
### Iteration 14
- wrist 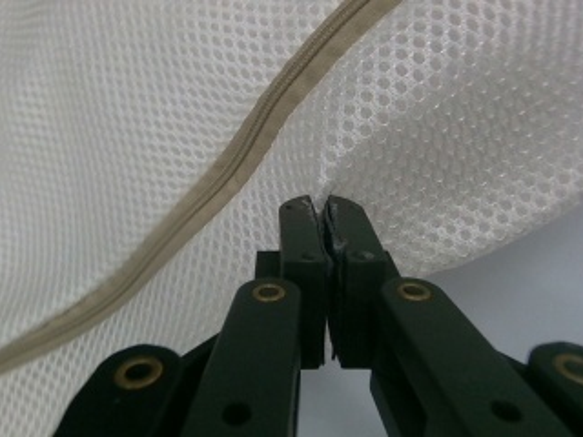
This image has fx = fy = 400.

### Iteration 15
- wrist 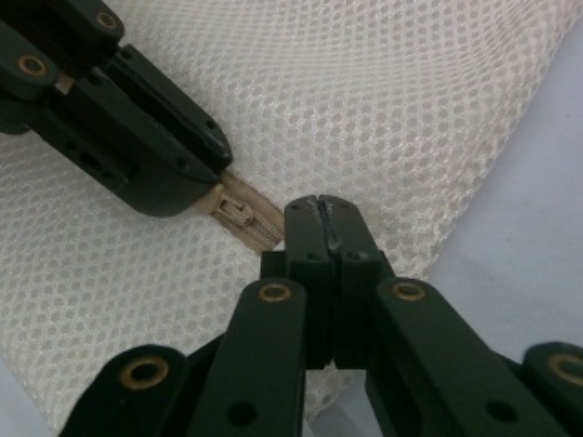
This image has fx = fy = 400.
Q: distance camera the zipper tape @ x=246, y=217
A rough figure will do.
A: 102 mm
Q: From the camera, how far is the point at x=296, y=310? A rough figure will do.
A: 62 mm
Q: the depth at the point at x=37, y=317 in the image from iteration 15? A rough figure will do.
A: 100 mm
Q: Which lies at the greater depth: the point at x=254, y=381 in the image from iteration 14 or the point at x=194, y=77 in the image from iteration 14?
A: The point at x=194, y=77 in the image from iteration 14
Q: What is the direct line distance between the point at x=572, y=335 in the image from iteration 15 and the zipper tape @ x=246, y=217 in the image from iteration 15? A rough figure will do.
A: 86 mm
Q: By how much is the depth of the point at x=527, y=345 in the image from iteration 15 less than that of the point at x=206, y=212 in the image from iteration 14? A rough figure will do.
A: 46 mm
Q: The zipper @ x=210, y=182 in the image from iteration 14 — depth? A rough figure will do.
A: 143 mm
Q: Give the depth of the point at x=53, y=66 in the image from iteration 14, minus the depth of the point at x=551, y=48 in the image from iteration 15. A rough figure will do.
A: 68 mm
